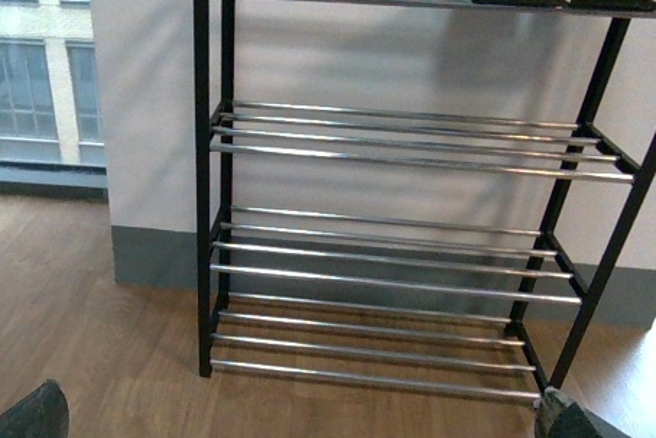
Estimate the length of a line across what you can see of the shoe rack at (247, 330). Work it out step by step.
Real size ≈ 47.5 cm
Edges: (197, 149), (648, 188)
Size in pixels = √((648 - 197)² + (188 - 149)²) = 453 px
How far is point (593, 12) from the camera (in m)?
0.50
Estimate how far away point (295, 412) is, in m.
0.79
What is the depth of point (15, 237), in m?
1.23
